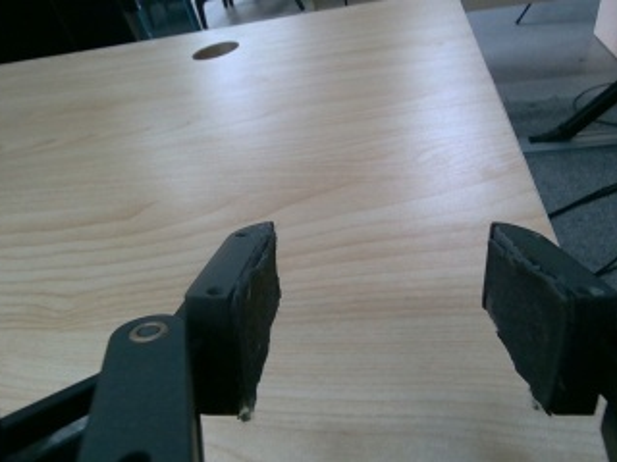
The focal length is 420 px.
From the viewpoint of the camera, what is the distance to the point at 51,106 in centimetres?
41.8

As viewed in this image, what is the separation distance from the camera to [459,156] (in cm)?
21.1

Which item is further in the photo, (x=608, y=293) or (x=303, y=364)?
(x=303, y=364)

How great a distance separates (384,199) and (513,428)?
0.114 m

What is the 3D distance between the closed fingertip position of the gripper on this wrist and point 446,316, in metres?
0.051

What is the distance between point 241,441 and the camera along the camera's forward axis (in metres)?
0.130

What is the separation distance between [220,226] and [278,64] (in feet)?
0.702

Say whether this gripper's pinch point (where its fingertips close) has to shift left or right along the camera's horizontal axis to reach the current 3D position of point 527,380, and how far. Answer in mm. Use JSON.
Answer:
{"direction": "right", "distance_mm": 23}

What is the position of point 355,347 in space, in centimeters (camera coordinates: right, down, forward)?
(1.7, 4.0, 14.5)

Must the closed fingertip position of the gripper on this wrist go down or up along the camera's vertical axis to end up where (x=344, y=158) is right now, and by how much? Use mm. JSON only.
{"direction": "up", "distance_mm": 47}

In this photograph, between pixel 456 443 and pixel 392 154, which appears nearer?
pixel 456 443

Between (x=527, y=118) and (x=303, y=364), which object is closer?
(x=303, y=364)

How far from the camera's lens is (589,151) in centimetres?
108.1

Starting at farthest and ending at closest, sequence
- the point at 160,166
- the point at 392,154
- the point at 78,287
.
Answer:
the point at 160,166 > the point at 392,154 > the point at 78,287

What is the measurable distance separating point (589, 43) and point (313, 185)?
1.827m

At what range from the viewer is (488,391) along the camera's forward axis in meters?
0.122

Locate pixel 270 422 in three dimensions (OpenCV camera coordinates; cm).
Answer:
(-1.1, 6.0, 13.3)

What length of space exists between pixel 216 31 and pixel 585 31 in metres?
1.752

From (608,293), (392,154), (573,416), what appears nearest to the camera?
(608,293)

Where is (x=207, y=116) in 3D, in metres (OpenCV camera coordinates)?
(-0.074, -0.085, 0.320)

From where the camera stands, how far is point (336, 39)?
390 millimetres

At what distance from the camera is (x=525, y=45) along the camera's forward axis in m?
1.630

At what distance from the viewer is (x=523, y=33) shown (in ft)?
5.644

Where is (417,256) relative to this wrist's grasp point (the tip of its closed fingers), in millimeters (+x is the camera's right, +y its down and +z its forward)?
(25, 4, 56)

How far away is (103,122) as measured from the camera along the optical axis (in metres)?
0.357

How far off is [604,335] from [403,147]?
0.177 metres

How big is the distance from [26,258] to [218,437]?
0.162 m
